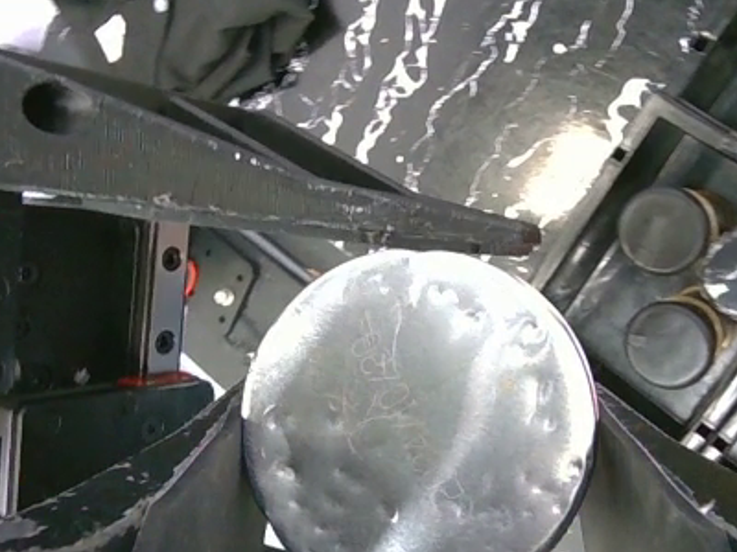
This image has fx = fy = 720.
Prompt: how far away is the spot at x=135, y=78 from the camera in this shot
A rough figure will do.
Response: 25 in

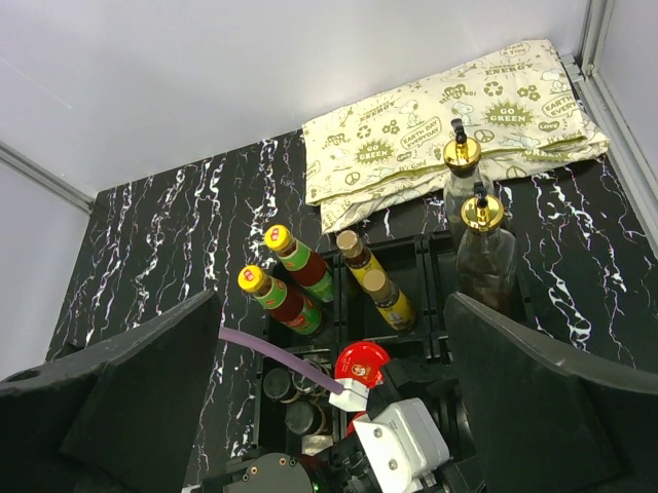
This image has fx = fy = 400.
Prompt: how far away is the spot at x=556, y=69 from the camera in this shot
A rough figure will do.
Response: 26 in

